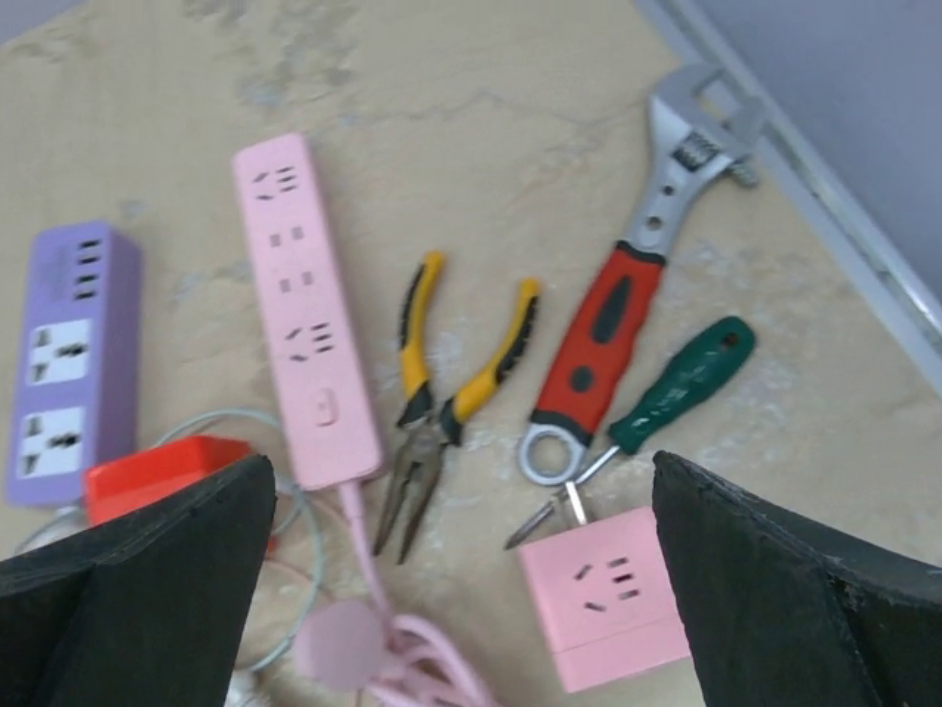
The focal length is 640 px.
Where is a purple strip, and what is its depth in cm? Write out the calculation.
Location: (68, 361)
Endpoints: (64, 504), (97, 222)
Apparent size = √((97 − 64)² + (504 − 222)²) = 284 px
Real size ≈ 15.8 cm
Distance = focal length × real size / apparent size = 640 × 15.8 / 284 = 35.6 cm
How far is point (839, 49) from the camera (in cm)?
34.4
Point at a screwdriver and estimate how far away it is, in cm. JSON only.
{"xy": [679, 383], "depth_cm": 30.7}
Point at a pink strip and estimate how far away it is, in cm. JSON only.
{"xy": [305, 310], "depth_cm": 33.4}
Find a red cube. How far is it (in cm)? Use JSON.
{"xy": [149, 473], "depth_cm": 27.9}
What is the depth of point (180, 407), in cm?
35.8
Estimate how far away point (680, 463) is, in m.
0.132
